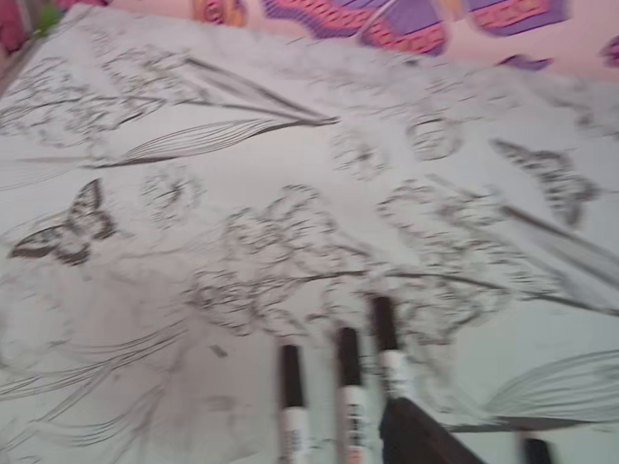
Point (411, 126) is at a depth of 43.0 cm.
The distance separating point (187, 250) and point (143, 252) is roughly 3.4 cm.
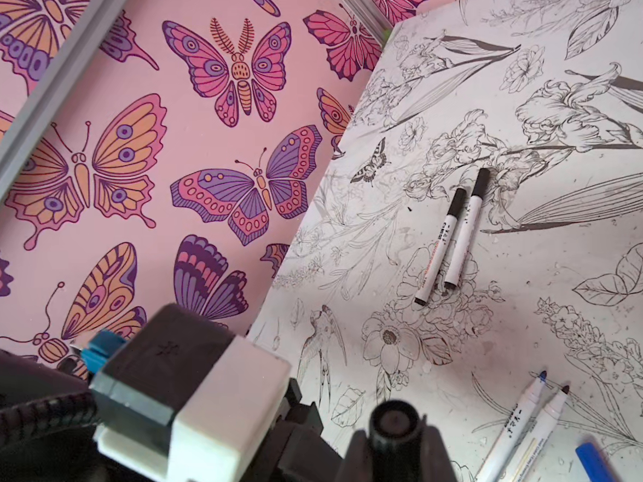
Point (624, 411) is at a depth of 22.5 cm.
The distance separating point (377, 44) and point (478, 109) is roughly 42.5 cm.
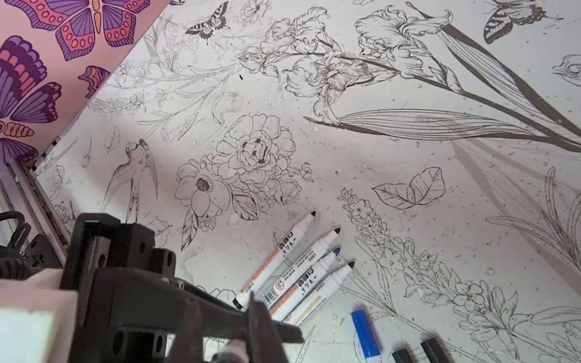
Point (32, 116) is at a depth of 56.0 cm.
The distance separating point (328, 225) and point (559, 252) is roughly 18.2 cm.
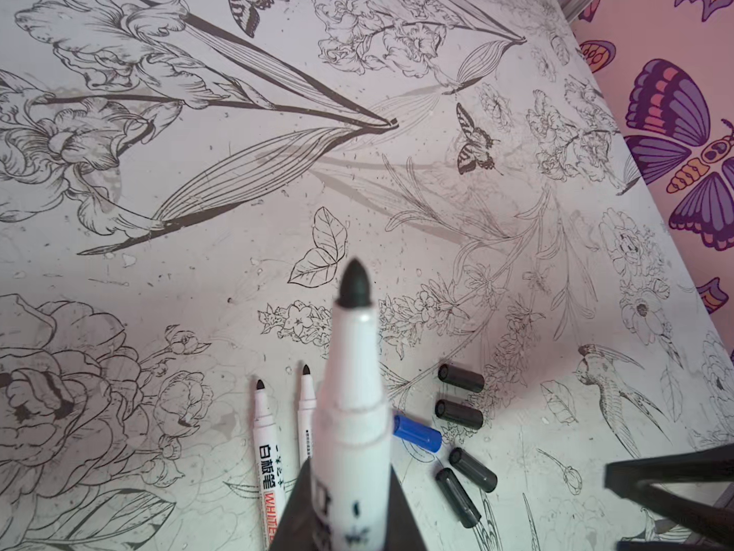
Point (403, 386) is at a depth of 25.1 cm.
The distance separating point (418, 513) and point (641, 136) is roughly 66.7 cm.
